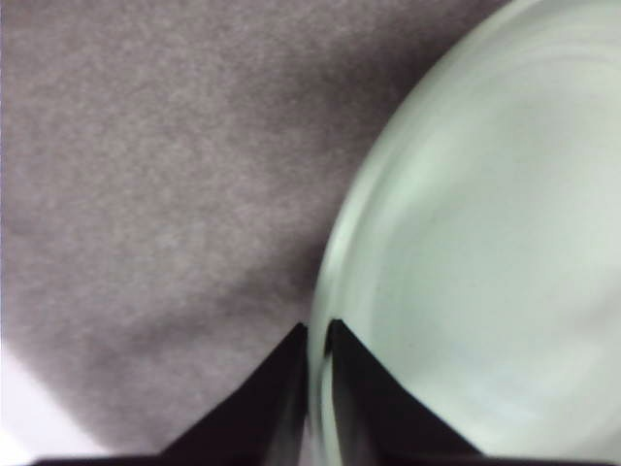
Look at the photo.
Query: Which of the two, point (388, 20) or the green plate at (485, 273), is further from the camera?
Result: the green plate at (485, 273)
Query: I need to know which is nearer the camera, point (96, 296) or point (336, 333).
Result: point (336, 333)
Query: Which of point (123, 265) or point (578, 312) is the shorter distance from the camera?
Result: point (123, 265)
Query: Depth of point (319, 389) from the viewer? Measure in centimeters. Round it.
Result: 12 cm
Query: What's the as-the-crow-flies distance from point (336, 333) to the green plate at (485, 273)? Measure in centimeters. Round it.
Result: 7 cm
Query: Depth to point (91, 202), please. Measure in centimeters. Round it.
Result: 13 cm
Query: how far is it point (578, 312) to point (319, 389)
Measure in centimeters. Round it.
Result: 11 cm
